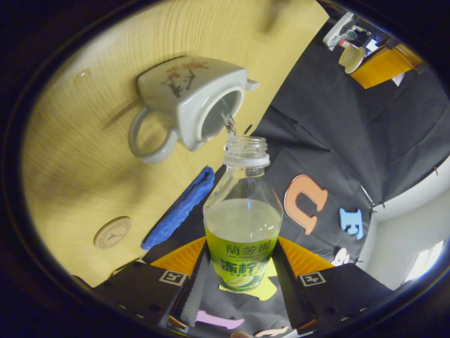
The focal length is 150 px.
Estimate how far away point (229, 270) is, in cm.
11.1
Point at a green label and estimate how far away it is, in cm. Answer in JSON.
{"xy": [240, 258], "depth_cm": 10.1}
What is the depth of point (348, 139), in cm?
72.6
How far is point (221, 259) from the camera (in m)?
0.108
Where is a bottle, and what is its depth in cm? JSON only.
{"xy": [242, 207], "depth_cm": 9.5}
